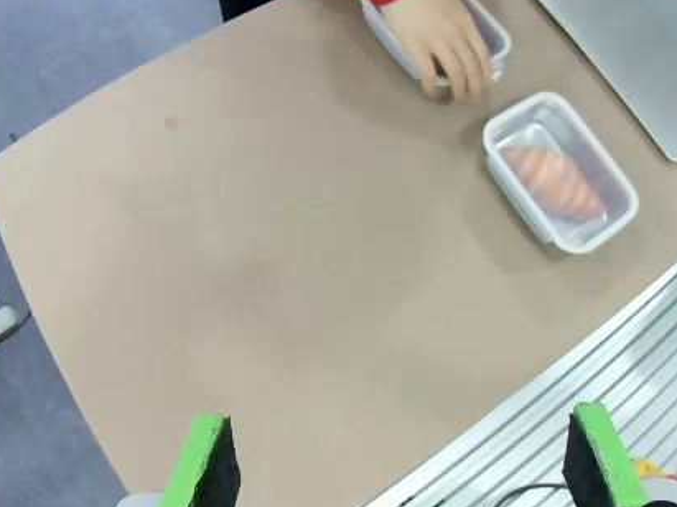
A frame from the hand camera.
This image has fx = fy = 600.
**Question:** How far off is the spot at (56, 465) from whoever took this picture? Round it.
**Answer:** Approximately 142 centimeters.

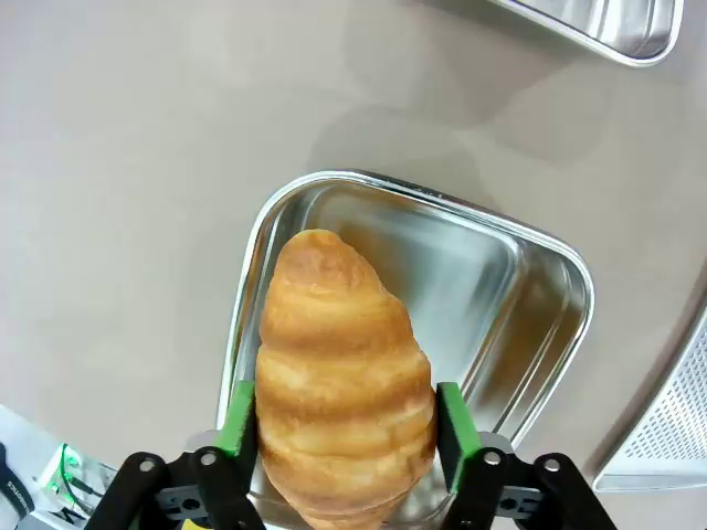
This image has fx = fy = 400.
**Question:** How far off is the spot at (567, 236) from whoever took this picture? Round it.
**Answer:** Approximately 18 centimeters.

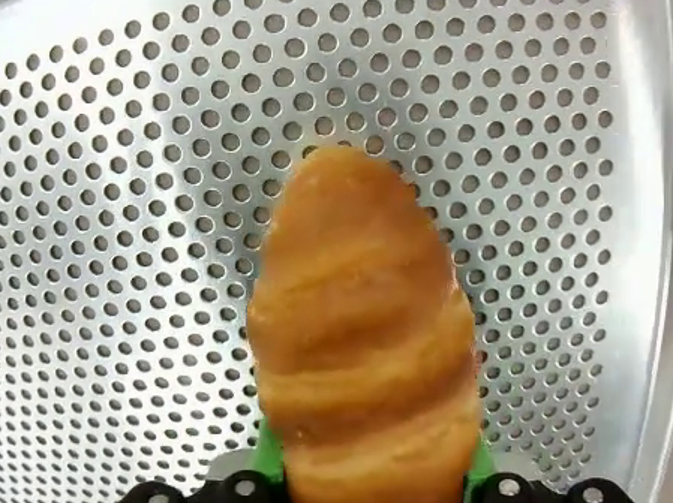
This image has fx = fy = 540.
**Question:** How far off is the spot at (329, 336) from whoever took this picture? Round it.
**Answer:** Approximately 10 centimeters.

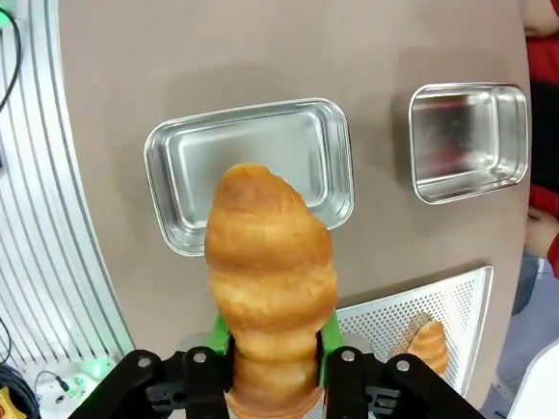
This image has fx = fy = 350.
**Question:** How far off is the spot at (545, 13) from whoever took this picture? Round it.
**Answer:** Approximately 36 centimeters.

